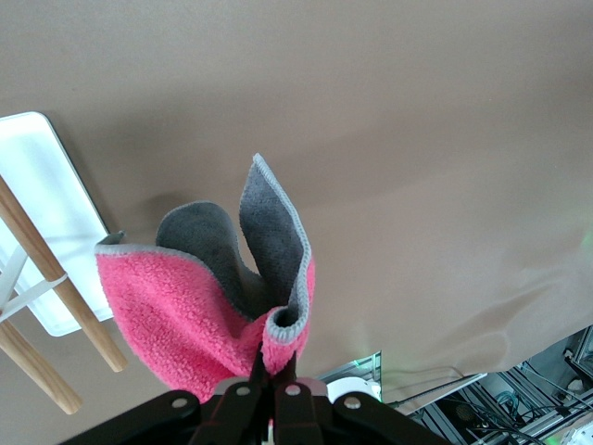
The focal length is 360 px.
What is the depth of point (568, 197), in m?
0.688
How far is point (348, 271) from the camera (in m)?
0.554
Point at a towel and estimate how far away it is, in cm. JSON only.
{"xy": [195, 312], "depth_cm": 16.9}
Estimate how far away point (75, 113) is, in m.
0.334
